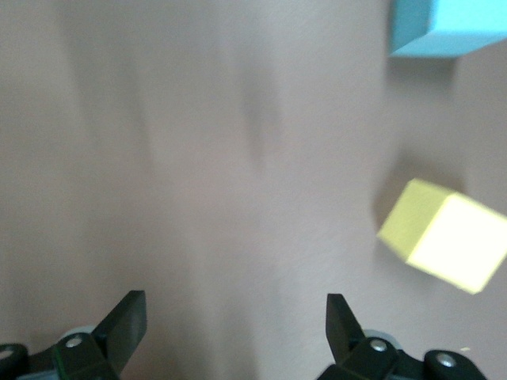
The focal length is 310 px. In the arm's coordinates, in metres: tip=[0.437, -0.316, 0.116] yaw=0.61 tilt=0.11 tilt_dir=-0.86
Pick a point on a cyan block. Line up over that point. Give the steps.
Cyan block: at (430, 28)
Going straight down, the gripper lands at: (243, 234)
Error right in the image ≈ 0.126 m
Error up in the image ≈ 0.158 m
Image right, in the arm's axes = (cos(yaw), sin(yaw)) = (cos(0.61), sin(0.61)) = (0.820, 0.573)
Image up, in the arm's axes = (-sin(yaw), cos(yaw)) = (-0.573, 0.820)
Move = error right × image right + error up × image up = 0.126 × (0.820, 0.573) + 0.158 × (-0.573, 0.820) = (0.013, 0.202) m
New position = tip + move = (0.437, -0.316) + (0.013, 0.202) = (0.450, -0.114) m
Length of the move = √(0.013² + 0.202²) = 0.202 m
Lined up already (within 0.02 m)? 0.202 ≥ 0.02, so no
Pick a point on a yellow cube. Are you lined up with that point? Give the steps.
Yellow cube: at (442, 233)
Going straight down, the gripper lands at: (243, 234)
Error right in the image ≈ 0.149 m
Error up in the image ≈ 0.018 m
Image right, in the arm's axes = (cos(yaw), sin(yaw)) = (cos(0.61), sin(0.61)) = (0.820, 0.573)
Image up, in the arm's axes = (-sin(yaw), cos(yaw)) = (-0.573, 0.820)
Move = error right × image right + error up × image up = 0.149 × (0.820, 0.573) + 0.018 × (-0.573, 0.820) = (0.112, 0.100) m
New position = tip + move = (0.437, -0.316) + (0.112, 0.100) = (0.549, -0.216) m
Length of the move = √(0.112² + 0.100²) = 0.150 m
Lined up (within 0.02 m)? 0.150 ≥ 0.02, so no
